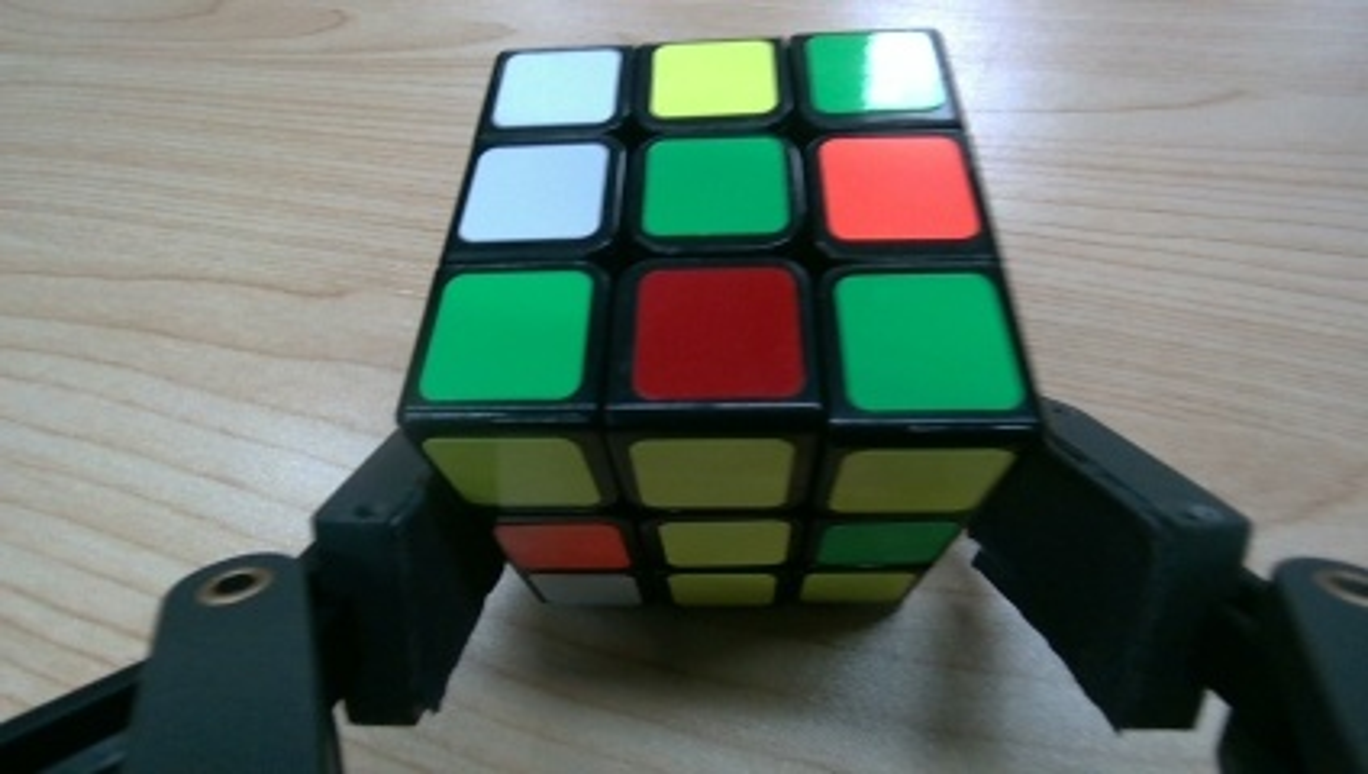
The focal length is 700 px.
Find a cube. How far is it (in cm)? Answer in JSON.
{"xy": [721, 291], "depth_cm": 5.9}
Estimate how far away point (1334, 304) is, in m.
0.130
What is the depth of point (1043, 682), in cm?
9.9
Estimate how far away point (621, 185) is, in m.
0.067
